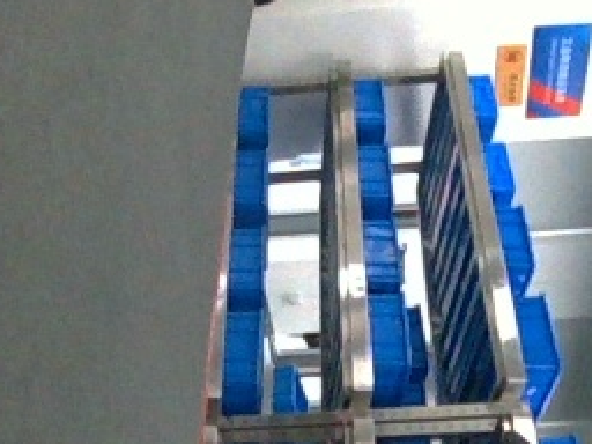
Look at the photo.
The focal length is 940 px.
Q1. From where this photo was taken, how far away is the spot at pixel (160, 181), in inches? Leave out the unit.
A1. 29.8

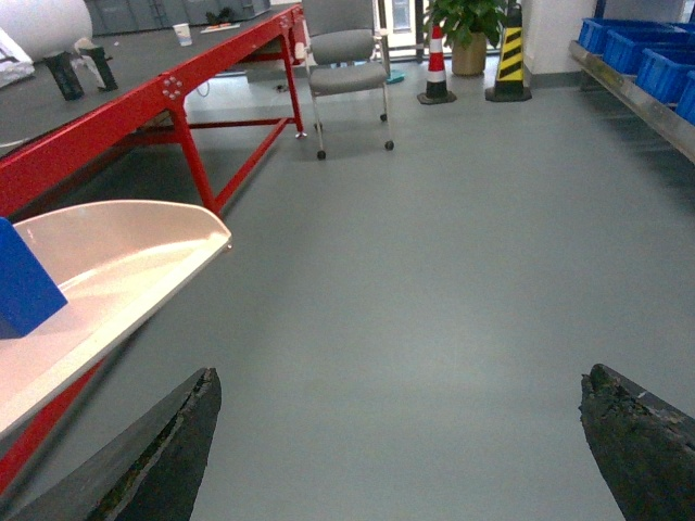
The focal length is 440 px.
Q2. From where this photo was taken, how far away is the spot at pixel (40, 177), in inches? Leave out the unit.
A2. 41.8

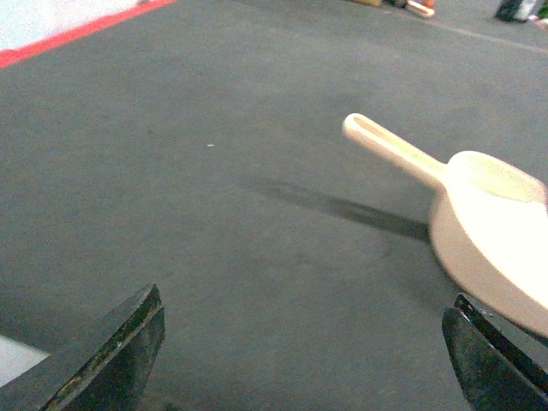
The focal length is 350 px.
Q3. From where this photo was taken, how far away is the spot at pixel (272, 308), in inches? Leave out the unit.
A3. 11.7

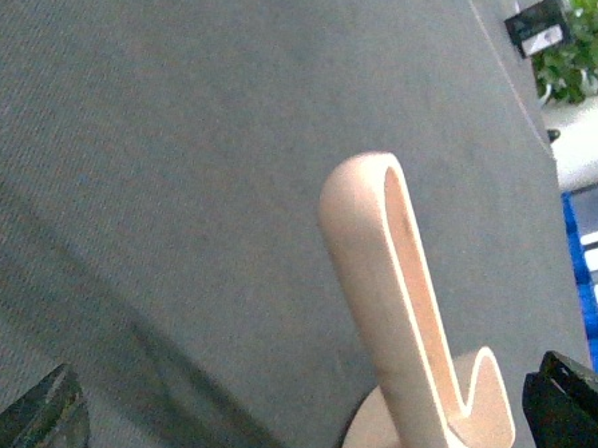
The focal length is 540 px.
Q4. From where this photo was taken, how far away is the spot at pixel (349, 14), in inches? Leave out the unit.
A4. 19.0

